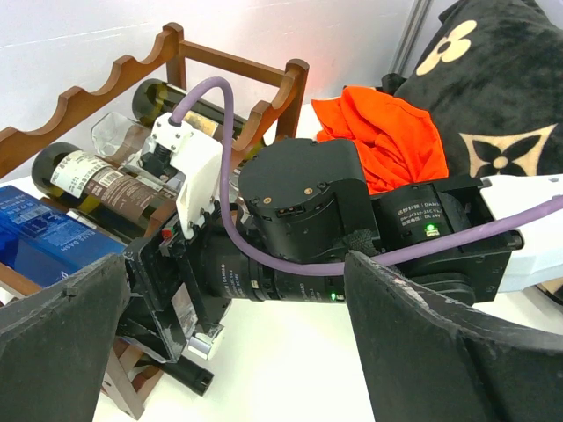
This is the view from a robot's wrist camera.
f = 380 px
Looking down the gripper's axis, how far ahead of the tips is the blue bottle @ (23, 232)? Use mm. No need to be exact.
147 millimetres

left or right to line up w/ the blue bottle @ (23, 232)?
left

